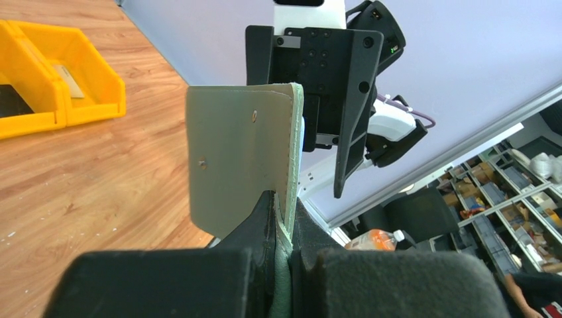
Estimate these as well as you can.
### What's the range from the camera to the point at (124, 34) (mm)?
781 millimetres

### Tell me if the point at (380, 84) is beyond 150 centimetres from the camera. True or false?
false

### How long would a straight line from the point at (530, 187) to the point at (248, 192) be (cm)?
559 centimetres

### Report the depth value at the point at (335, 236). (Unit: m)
1.00 metres

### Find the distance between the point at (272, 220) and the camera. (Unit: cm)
10 centimetres

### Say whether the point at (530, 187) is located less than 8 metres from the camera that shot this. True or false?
true

